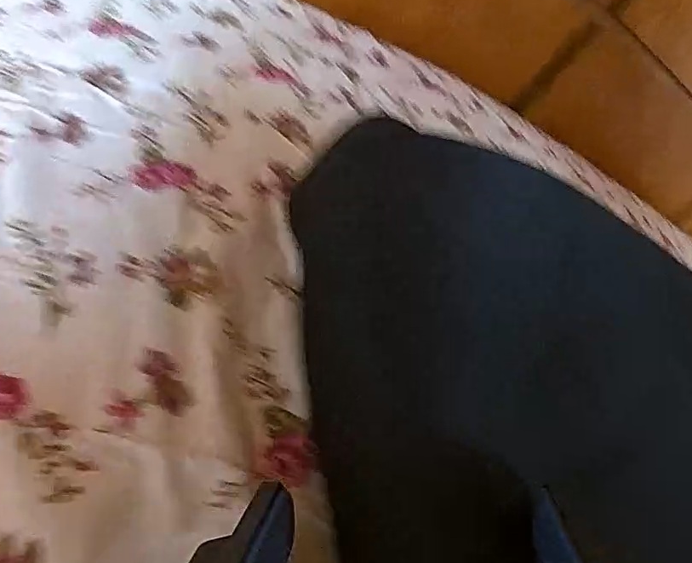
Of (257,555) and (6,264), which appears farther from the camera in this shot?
(6,264)

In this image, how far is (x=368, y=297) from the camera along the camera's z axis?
184 mm

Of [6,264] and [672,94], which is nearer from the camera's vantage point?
[6,264]

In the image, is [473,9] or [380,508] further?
[473,9]

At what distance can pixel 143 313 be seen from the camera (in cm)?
15.7

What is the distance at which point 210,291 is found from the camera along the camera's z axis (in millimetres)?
176

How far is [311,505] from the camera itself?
14.2 centimetres

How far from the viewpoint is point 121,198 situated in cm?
18.1

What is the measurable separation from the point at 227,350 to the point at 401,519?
75 millimetres

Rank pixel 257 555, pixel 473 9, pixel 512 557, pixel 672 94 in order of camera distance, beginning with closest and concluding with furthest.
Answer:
pixel 257 555 → pixel 512 557 → pixel 473 9 → pixel 672 94

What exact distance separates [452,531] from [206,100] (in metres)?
0.218

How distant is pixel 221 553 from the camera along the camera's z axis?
0.083m

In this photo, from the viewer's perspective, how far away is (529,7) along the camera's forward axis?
45.3 cm

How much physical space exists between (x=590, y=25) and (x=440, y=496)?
52.5 centimetres

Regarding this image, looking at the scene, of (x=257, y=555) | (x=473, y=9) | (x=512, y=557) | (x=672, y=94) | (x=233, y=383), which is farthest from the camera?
(x=672, y=94)

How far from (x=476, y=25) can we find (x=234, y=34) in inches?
11.04

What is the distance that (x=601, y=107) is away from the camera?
0.554m

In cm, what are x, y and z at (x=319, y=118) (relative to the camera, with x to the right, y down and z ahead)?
(-1.6, -9.1, 28.1)

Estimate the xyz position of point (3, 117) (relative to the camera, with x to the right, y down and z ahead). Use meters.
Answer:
(-0.143, -0.072, 0.175)

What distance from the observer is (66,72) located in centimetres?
20.7

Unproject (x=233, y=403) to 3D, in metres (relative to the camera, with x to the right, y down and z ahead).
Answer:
(-0.035, 0.036, 0.153)

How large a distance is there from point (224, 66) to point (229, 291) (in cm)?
15.3

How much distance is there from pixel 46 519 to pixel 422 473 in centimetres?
10.6
